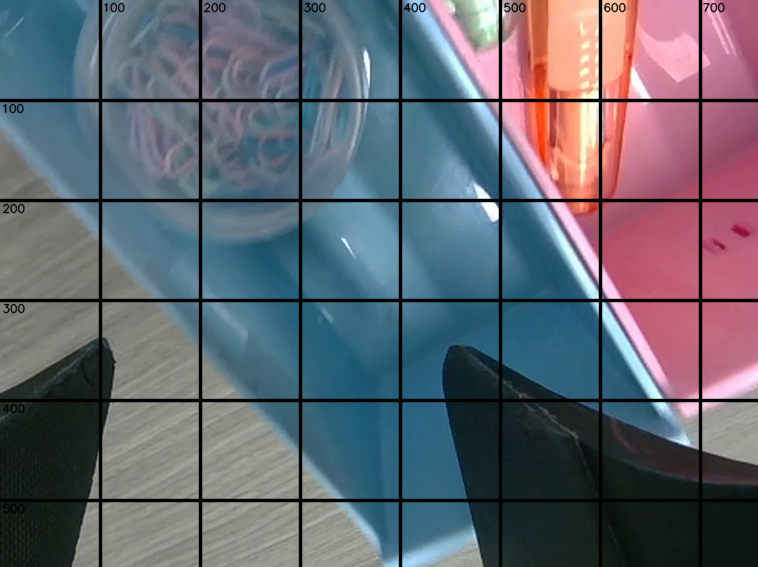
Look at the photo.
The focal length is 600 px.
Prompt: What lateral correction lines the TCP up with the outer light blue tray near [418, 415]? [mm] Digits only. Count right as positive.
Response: +40

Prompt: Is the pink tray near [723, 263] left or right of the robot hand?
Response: right

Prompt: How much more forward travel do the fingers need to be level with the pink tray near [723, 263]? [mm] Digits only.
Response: 13

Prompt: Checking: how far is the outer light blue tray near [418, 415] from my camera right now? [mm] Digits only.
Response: 183

